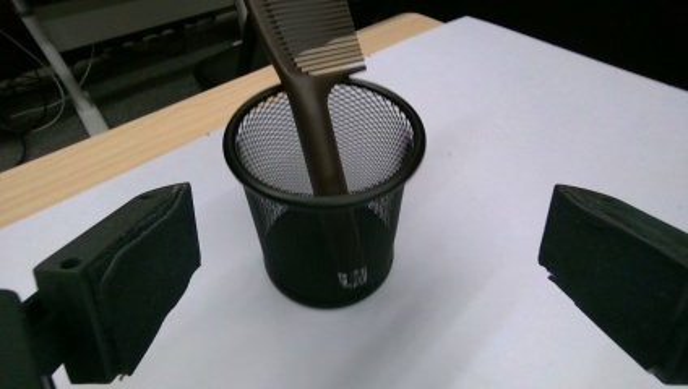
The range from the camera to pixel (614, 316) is 72 mm.
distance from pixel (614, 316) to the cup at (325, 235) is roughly 99 mm
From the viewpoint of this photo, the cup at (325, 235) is 148 mm away.
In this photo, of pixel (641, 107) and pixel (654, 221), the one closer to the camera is pixel (654, 221).
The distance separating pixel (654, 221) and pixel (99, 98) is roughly 1809 mm.
